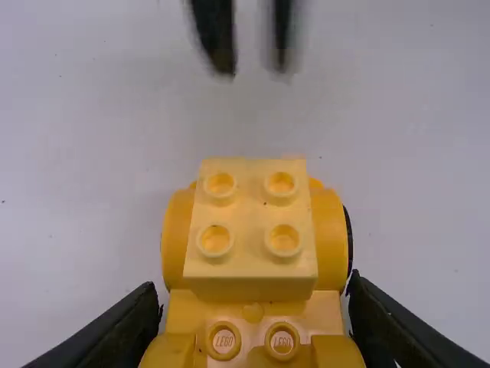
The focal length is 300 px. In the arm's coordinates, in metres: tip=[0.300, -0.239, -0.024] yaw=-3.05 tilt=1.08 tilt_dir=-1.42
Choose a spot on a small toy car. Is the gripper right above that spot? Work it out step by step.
Small toy car: at (180, 310)
Spot straight below the gripper: (253, 295)
Error right in the picture ~ -0.020 m
Error up in the picture ~ -0.006 m
Picture right, in the arm's axes = (cos(yaw), sin(yaw)) = (cos(-3.05), sin(-3.05)) = (-0.996, -0.091)
Picture up, in the arm's axes = (-sin(yaw), cos(yaw)) = (0.091, -0.996)
Move = error right * picture right + error up * picture up = -0.020 * (-0.996, -0.091) + (-0.006) * (0.091, -0.996) = (0.019, 0.008) m
Goal = tip + move = (0.300, -0.239) + (0.019, 0.008) = (0.319, -0.231) m
Length of the move = sqrt(0.019**2 + 0.008**2) = 0.021 m
Lined up (within 0.02 m)? 0.021 >= 0.02, so no
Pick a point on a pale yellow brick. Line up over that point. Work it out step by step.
Pale yellow brick: at (251, 207)
Spot straight below the gripper: (253, 295)
Error right in the picture ~ 0.002 m
Error up in the picture ~ 0.016 m
Picture right, in the arm's axes = (cos(yaw), sin(yaw)) = (cos(-3.05), sin(-3.05)) = (-0.996, -0.091)
Picture up, in the arm's axes = (-sin(yaw), cos(yaw)) = (0.091, -0.996)
Move = error right * picture right + error up * picture up = 0.002 * (-0.996, -0.091) + 0.016 * (0.091, -0.996) = (-0.001, -0.016) m
Goal = tip + move = (0.300, -0.239) + (-0.001, -0.016) = (0.299, -0.255) m
Length of the move = sqrt((-0.001)**2 + (-0.016)**2) = 0.016 m
Lined up before moving (within 0.02 m)? 0.016 < 0.02, so yes
